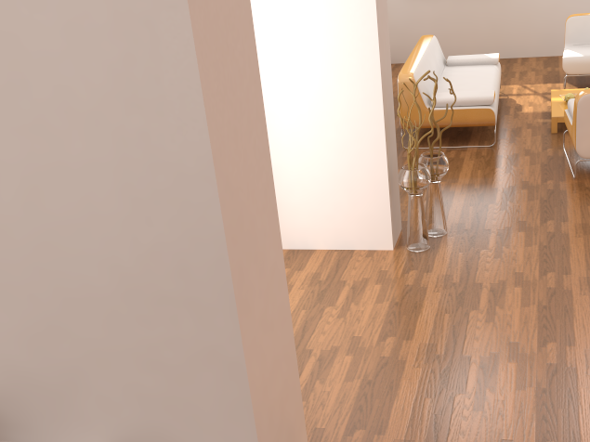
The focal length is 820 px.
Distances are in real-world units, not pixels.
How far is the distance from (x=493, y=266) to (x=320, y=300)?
1.07 meters

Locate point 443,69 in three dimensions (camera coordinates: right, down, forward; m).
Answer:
(1.52, -1.55, 8.42)

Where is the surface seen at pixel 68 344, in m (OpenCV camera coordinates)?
(-0.77, 0.42, 2.82)

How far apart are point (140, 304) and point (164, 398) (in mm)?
363

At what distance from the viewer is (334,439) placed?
11.3 feet

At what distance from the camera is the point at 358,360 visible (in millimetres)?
4031

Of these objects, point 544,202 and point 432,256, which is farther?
point 544,202

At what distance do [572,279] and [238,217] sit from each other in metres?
2.65

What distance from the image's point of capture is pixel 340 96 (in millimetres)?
4949

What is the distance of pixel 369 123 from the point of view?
4.96 m

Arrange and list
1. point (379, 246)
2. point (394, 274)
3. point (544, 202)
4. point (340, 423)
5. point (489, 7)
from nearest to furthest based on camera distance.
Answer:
point (340, 423), point (394, 274), point (379, 246), point (544, 202), point (489, 7)

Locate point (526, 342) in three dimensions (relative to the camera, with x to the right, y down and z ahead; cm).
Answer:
(115, 60, 401)

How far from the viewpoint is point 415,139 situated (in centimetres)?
493

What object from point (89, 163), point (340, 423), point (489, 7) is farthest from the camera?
point (489, 7)

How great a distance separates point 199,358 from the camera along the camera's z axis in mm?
2701

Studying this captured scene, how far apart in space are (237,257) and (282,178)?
2691 mm

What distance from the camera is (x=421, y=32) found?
10550 millimetres

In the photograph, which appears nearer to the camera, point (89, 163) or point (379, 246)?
point (89, 163)

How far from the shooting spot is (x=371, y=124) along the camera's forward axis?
195 inches

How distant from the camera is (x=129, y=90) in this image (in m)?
2.40

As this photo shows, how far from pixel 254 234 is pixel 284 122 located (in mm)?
2458

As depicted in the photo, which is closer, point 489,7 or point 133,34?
point 133,34

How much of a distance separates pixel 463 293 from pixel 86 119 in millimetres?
2700
